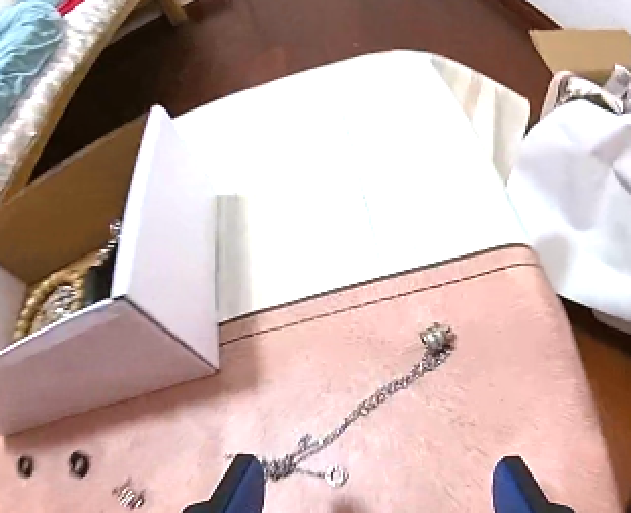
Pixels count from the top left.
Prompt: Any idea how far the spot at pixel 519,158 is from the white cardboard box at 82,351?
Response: Approximately 638 mm.

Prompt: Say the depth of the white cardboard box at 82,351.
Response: It's 158 mm away.

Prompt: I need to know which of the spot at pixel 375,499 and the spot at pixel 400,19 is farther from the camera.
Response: The spot at pixel 400,19 is the more distant one.

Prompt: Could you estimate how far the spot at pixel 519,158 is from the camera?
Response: I'd estimate 615 mm.

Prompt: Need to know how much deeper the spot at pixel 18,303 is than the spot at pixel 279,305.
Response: Estimated 71 mm.

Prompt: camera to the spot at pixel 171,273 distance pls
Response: It's roughly 177 mm from the lens.

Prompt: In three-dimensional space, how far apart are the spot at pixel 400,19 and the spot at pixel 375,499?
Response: My estimate is 1488 mm.

